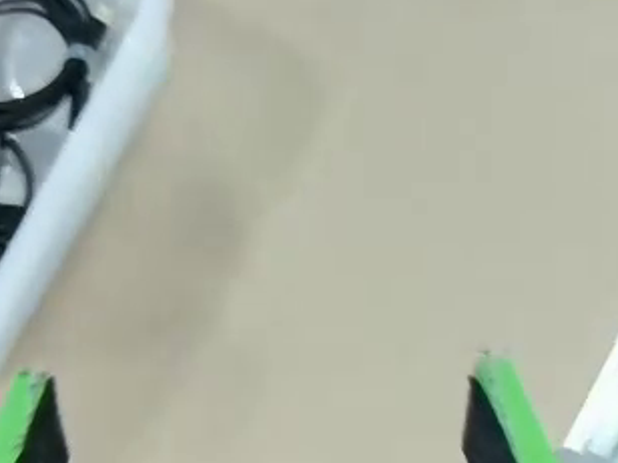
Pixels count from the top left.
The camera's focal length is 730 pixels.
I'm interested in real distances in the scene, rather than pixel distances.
1. What distance is there between point x=117, y=245 and point x=520, y=183?
27.0 centimeters
2. Give me the depth of point x=386, y=251.
46.6 centimeters
3. Are the camera and point x=520, y=183 separated by more than 20 centimeters? Answer yes or no.
yes
4. How far from the camera would you say point x=117, y=245 is?
47.6 centimeters
5. Looking at this photo, would you say point x=125, y=121 is nearer to the camera than point x=45, y=203? Answer yes or no.
no
6. depth of point x=468, y=71
46.7 centimeters
7. I want to know how far point x=344, y=333 is from the camera.
46.6 centimeters
8. I'm wondering how far point x=386, y=251 is from point x=468, y=71.
13.1 centimeters
